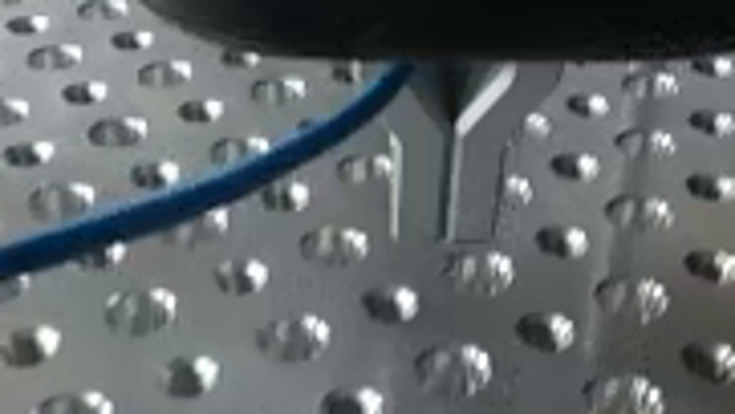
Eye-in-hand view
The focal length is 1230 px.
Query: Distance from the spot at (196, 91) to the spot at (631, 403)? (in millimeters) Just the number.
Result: 92
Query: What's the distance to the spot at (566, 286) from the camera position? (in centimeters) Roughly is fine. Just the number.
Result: 16
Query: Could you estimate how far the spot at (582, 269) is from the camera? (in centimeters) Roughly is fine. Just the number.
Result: 17
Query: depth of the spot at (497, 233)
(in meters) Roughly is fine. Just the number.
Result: 0.17
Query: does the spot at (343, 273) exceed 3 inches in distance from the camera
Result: Yes
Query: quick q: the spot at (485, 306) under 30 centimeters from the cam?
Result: Yes
